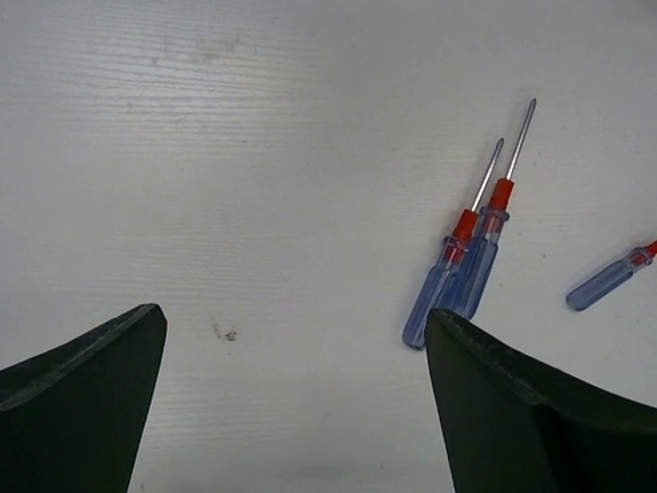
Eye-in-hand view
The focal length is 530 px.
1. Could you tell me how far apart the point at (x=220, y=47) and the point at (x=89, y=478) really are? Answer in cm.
30.3 cm
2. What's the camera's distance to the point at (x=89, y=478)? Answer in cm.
9.9 cm
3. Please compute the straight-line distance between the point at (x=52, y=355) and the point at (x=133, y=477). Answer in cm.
28.6 cm
